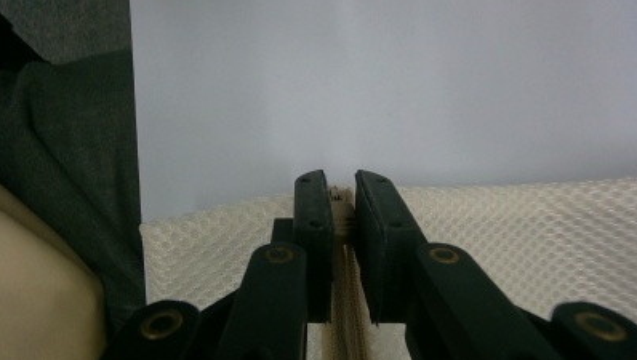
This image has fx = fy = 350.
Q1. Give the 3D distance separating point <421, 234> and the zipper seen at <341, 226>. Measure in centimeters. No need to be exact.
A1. approx. 3 cm

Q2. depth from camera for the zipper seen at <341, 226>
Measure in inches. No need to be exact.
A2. approx. 4 in

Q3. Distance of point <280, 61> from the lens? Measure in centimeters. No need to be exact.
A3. approx. 15 cm

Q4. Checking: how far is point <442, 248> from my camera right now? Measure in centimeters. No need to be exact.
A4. approx. 7 cm

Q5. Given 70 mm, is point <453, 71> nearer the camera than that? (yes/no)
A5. no

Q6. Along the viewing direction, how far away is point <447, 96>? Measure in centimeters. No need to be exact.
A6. approx. 15 cm

